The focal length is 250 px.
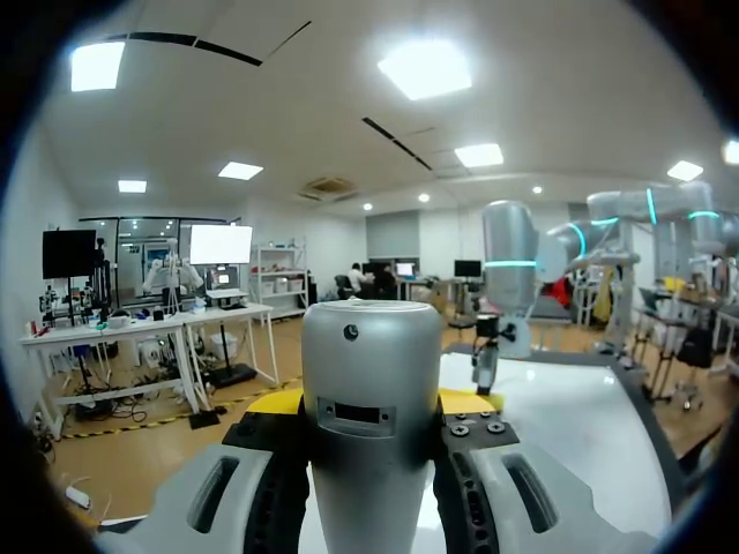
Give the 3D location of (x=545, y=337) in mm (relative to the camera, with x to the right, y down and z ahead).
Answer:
(2176, 664, 2535)

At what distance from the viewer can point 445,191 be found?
4.29m

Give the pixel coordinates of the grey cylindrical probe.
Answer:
(375, 347)

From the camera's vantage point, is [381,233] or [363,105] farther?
[381,233]

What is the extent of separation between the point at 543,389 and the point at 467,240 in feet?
15.68

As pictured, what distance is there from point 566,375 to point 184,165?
4.33 meters

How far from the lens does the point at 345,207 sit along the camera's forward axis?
5303mm

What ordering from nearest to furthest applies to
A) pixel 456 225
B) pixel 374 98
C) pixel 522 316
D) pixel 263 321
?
pixel 522 316 < pixel 374 98 < pixel 263 321 < pixel 456 225

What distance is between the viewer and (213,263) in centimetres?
182.4

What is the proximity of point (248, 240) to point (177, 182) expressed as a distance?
8.818ft

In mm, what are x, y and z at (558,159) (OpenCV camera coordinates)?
(2624, -1810, 2427)

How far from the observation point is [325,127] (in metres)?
2.28

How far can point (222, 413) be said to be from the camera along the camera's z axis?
1.40 meters

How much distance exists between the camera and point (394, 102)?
1.85 m

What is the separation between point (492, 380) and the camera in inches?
15.36

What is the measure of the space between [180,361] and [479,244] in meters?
5.14

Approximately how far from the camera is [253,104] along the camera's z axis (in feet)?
5.39

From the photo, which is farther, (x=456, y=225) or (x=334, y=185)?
(x=456, y=225)
